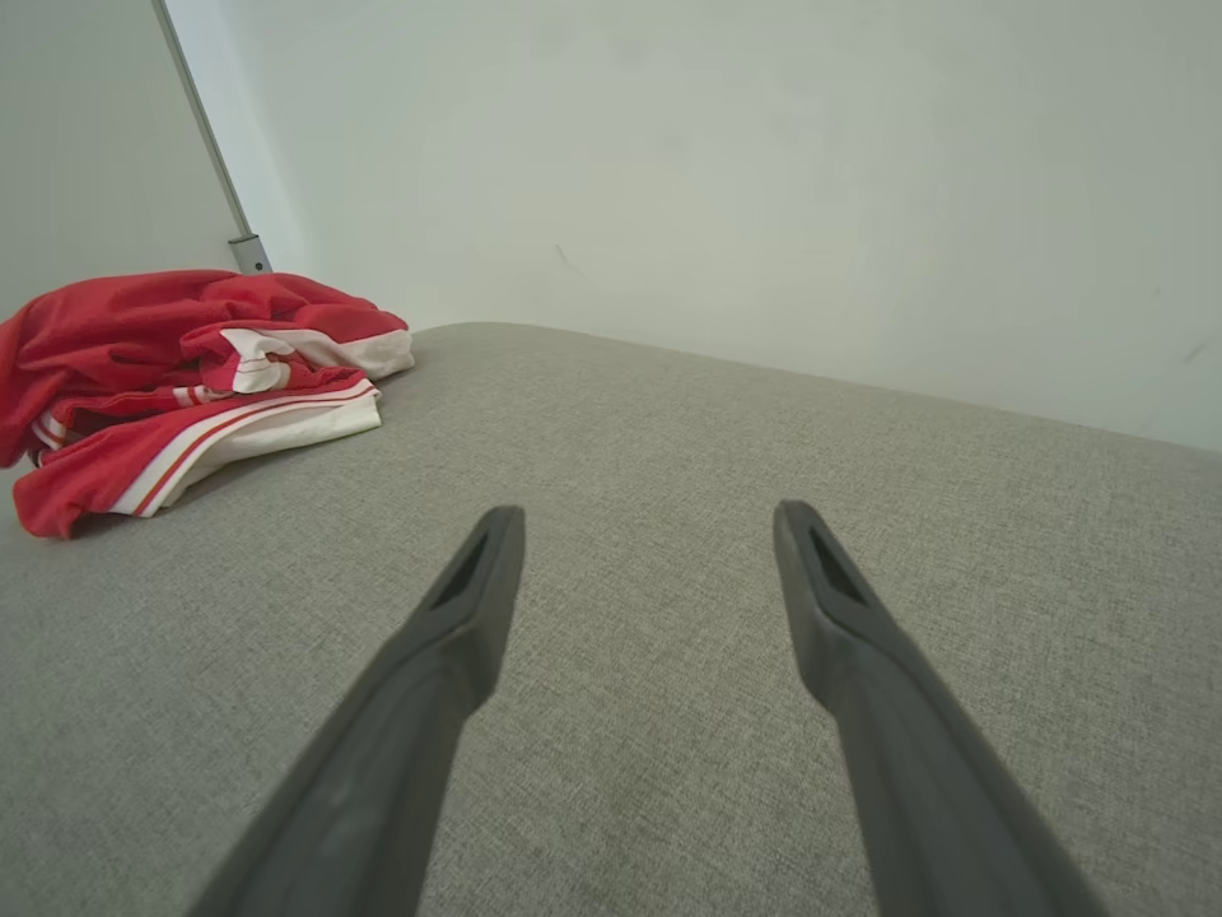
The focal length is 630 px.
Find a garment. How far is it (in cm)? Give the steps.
Location: (163, 382)
Endpoints: (112, 278), (194, 484)
Apparent span = √((194 - 112)² + (484 - 278)²) = 222 px
True span ≈ 11.9 cm
Depth = focal length × true span / apparent span = 630 × 11.9 / 222 = 33.8 cm
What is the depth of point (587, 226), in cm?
64.4
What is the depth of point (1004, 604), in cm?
20.5
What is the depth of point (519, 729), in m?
0.184
